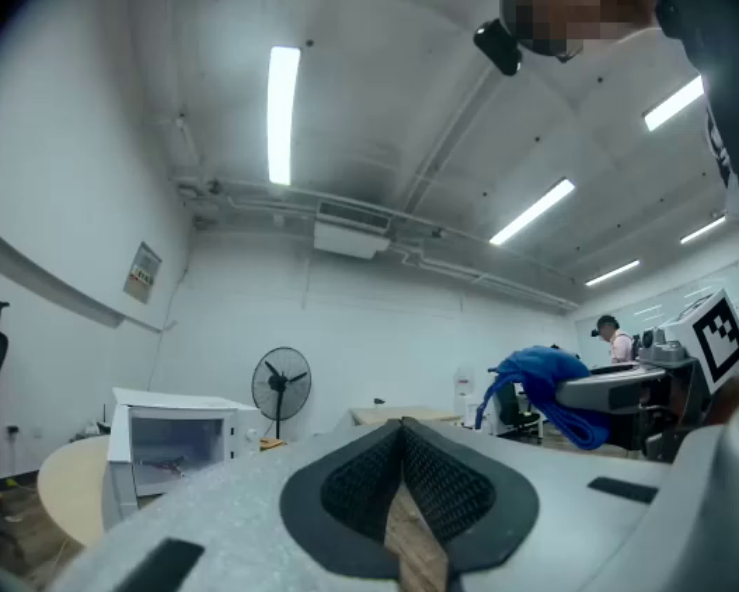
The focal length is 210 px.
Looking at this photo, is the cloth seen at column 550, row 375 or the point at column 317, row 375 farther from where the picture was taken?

the point at column 317, row 375

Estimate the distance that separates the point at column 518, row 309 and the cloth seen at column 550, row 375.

4.93 metres

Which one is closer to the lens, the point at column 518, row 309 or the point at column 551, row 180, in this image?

the point at column 551, row 180

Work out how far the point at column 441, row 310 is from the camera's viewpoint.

3.36 metres

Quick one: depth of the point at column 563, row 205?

2.58 metres

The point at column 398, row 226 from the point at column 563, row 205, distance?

2.83 metres

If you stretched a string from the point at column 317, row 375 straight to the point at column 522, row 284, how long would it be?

4.18 metres

